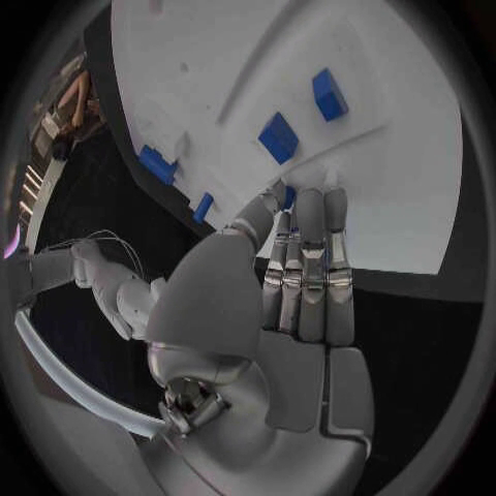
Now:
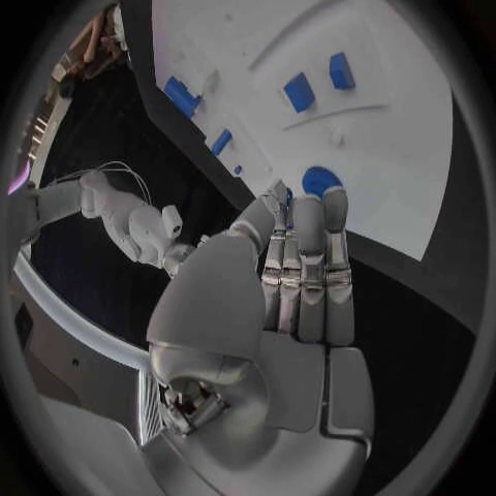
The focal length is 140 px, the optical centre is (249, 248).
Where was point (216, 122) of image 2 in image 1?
[196, 186]
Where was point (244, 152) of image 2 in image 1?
[228, 211]
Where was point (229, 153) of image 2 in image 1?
[214, 215]
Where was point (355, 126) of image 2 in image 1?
[352, 159]
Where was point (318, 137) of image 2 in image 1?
[308, 183]
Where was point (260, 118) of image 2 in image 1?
[240, 175]
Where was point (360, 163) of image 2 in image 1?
[360, 200]
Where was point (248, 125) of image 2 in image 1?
[228, 185]
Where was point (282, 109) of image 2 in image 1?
[262, 160]
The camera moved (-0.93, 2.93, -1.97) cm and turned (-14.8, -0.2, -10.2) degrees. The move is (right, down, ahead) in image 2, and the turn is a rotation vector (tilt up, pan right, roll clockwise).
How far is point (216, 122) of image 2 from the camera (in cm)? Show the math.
Same point in image 1: (196, 186)
Lens distortion: too large to triangulate
Depth ≈ 21.5 cm
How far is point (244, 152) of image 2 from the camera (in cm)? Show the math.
Same point in image 1: (228, 211)
Lens distortion: too large to triangulate
Depth ≈ 23.3 cm
